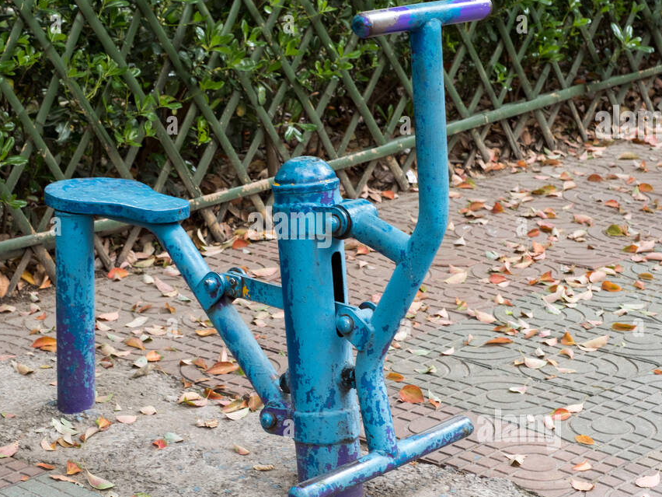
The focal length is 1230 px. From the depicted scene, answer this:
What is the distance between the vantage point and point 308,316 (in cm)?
351

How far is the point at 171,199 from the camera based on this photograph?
4.15 m

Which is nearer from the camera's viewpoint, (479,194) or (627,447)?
(627,447)

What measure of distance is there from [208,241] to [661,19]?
13.0 feet

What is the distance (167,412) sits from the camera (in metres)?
4.39

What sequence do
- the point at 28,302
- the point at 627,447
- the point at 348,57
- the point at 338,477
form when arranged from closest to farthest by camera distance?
the point at 338,477
the point at 627,447
the point at 28,302
the point at 348,57

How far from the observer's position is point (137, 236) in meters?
6.04

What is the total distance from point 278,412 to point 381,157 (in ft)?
11.3

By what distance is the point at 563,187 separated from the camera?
280 inches

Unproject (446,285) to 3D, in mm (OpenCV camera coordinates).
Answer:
(530, 172, 5668)

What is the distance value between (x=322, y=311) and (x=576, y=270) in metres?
2.58

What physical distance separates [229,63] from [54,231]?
1203mm

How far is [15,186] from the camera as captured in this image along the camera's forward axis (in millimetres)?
5692

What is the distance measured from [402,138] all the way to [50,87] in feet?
7.62

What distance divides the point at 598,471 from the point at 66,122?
9.84 ft

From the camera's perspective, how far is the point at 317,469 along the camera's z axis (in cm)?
363

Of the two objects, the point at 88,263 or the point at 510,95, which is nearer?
the point at 88,263

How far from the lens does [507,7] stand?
744 cm

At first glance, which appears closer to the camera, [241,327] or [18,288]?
[241,327]

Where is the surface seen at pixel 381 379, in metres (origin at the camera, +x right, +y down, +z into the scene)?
(0.14, 0.37, 3.50)

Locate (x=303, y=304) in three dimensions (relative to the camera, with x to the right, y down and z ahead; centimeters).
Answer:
(-8, 16, 350)

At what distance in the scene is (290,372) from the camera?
11.8 feet

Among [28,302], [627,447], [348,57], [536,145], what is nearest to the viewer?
[627,447]
